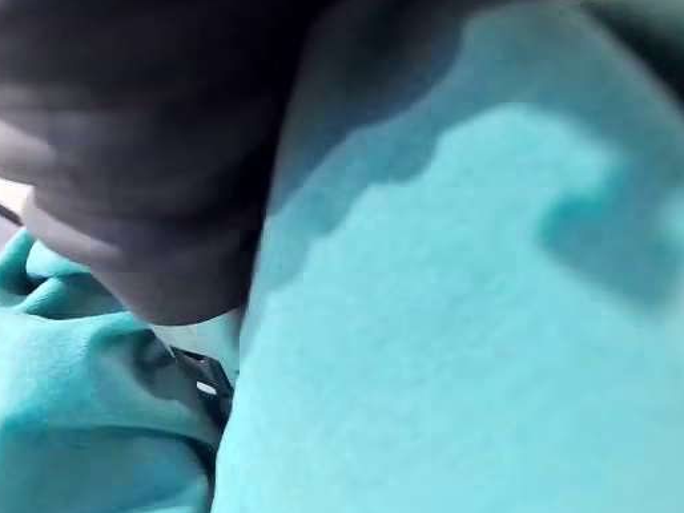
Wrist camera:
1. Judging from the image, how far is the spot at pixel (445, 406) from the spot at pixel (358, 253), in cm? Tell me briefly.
Just about 2.7 centimeters.
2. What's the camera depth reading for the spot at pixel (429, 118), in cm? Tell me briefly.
About 6.7 centimeters from the camera.
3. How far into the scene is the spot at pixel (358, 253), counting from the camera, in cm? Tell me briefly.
The spot at pixel (358, 253) sits about 6.7 centimeters away.
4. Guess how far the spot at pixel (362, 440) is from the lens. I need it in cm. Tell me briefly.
The spot at pixel (362, 440) sits about 6.1 centimeters away.
